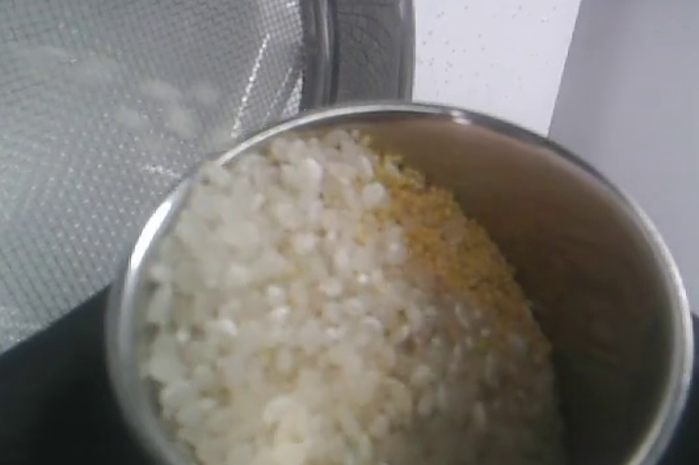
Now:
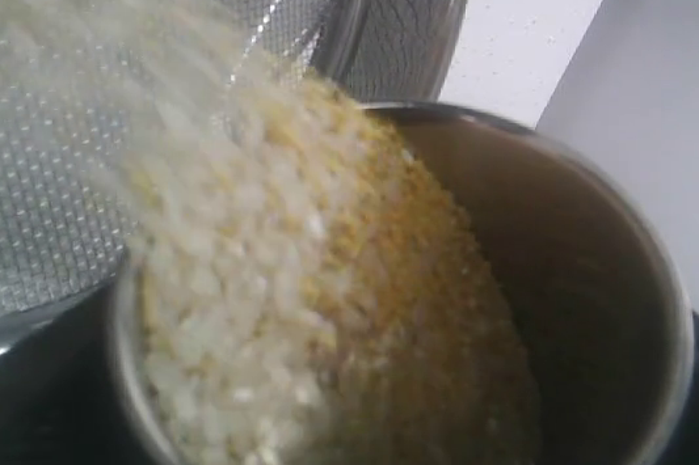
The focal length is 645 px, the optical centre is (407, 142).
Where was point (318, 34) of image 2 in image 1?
[302, 74]
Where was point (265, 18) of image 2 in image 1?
[252, 77]
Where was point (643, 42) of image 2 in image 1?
out of view
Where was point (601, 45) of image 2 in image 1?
[619, 10]
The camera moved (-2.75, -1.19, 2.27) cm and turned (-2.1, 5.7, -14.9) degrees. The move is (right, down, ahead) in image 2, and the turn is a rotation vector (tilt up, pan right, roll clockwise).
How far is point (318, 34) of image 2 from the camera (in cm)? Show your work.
In image 1: (302, 74)
Lens distortion: small
With the camera's turn undone = (302, 74) rotated by (2.1, -5.7, 14.9) degrees = (260, 15)
Disparity in x = 260 - 318 = -58 px
Pixels from centre = 260 - 407 = -147 px
Depth = (focal length * move right - pixels from centre * move ahead) / disparity = (645 * (-2.75) - (-147) * 2.27) / (-58) = (-1773.75 - (-333.69)) / (-58) = -1440.06 / (-58) = 24.8 cm
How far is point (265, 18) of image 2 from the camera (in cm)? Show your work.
In image 1: (252, 77)
Lens distortion: small
With the camera's turn undone = (252, 77) rotated by (2.1, -5.7, 14.9) degrees = (208, 4)
Disparity in x = 208 - 265 = -57 px
Pixels from centre = 208 - 407 = -199 px
Depth = (focal length * move right - pixels from centre * move ahead) / disparity = (645 * (-2.75) - (-199) * 2.27) / (-57) = (-1773.75 - (-451.73)) / (-57) = -1322.02 / (-57) = 23.2 cm
